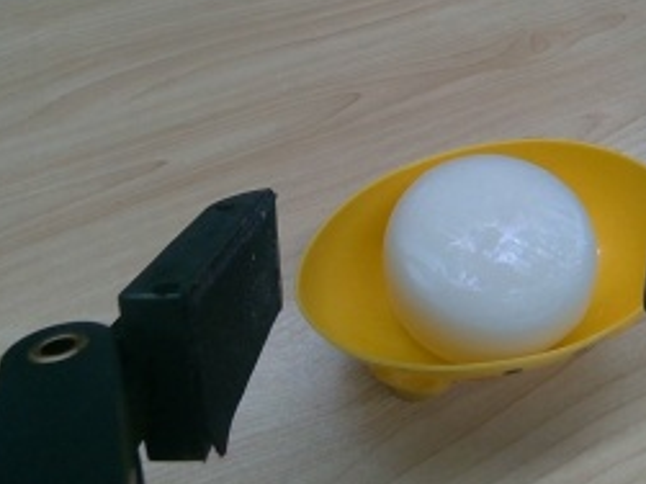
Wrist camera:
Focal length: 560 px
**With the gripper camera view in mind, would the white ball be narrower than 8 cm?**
yep

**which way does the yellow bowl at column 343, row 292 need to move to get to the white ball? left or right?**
right

